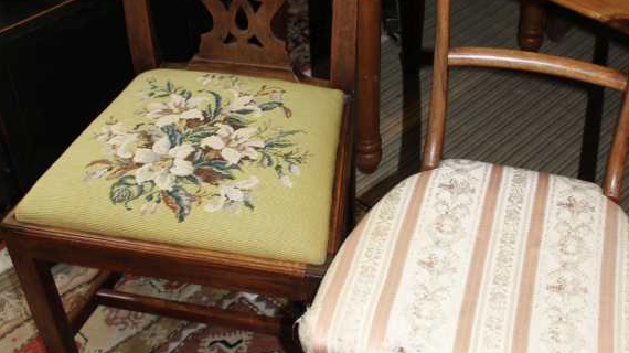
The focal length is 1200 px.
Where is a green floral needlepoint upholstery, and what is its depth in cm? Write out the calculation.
Location: (201, 167)
Opposite edges: (31, 189), (336, 156)
Size in pixels = sqrt((336 - 31)**2 + (189 - 156)**2) = 307 px
Real size ~ 45.9 cm
Distance from the camera = focal length * real size / size in pixels = 1200 * 45.9 / 307 = 179.4 cm
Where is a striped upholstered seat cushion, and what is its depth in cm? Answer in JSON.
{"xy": [502, 306], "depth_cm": 160.8}
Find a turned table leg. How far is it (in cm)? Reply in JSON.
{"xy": [368, 45], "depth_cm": 224.1}
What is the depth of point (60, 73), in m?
2.180
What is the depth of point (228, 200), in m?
1.747
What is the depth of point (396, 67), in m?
2.851
